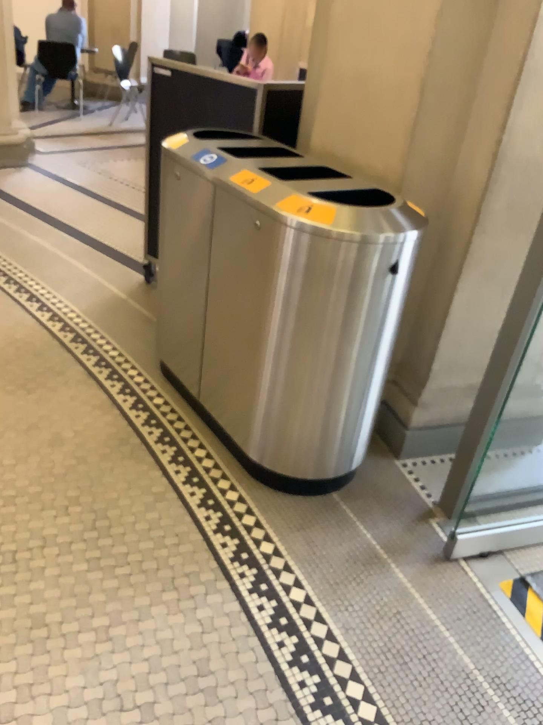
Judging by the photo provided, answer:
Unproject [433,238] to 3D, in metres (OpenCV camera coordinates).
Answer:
(0.59, -0.45, 2.24)

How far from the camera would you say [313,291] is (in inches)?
69.9

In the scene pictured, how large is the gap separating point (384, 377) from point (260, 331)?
0.81 m

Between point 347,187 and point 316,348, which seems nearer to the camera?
point 316,348

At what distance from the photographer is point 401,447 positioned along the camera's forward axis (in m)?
2.43

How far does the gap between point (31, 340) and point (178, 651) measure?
1.76 meters

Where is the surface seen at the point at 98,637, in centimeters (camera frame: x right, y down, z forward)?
(-46, 73, 161)

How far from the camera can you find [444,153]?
210 cm

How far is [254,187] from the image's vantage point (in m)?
1.89

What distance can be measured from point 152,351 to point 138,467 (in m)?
0.82

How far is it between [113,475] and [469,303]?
1432mm

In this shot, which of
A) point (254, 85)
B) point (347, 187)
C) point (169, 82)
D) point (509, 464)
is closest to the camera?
point (347, 187)

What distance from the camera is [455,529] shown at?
2.11 m

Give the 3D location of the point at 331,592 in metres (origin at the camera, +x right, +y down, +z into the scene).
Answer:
(0.17, 0.69, 1.83)

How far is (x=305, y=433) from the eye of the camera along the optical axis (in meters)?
2.02

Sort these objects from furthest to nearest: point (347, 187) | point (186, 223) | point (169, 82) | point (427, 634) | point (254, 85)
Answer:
point (169, 82) > point (254, 85) > point (186, 223) > point (347, 187) > point (427, 634)

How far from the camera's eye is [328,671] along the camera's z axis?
5.28 feet

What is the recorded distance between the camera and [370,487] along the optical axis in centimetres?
229

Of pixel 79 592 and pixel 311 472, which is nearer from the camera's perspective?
pixel 79 592

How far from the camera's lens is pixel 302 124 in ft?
8.16

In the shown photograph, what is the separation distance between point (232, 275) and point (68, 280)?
1752 millimetres

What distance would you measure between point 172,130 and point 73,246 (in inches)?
50.2

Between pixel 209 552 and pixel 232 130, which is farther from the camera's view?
pixel 232 130
